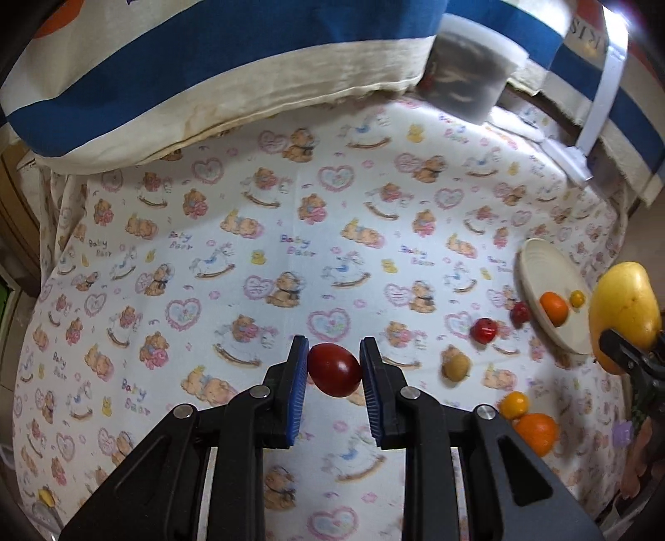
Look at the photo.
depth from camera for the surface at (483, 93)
165 mm.
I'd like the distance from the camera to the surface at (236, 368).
180 mm.
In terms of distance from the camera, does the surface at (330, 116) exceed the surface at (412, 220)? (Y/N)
N.
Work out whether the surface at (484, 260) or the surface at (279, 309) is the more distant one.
The surface at (484, 260).
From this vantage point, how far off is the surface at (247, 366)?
182 mm.
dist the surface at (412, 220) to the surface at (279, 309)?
181 mm.
